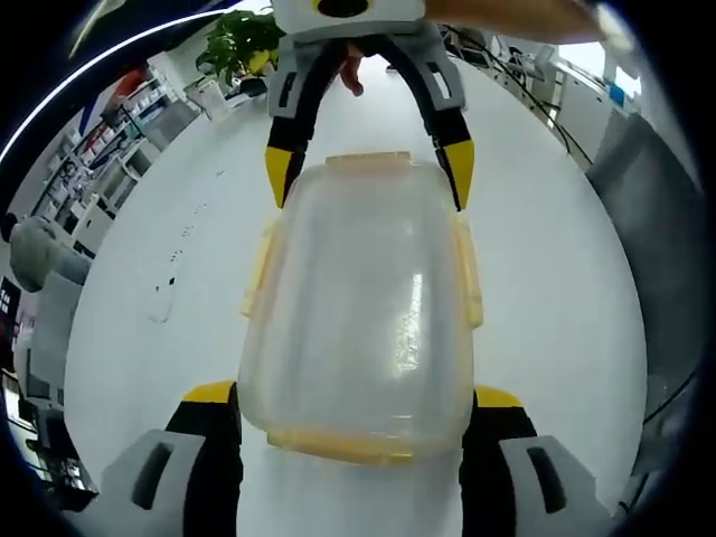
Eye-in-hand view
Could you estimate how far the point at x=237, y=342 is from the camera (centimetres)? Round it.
approx. 19 cm
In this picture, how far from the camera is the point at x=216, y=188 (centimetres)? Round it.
approx. 32 cm
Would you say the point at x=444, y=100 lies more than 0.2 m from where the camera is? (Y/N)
N
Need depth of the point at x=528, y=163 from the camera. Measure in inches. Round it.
approx. 9 in
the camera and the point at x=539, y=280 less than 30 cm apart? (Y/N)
Y
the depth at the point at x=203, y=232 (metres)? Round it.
approx. 0.27 m
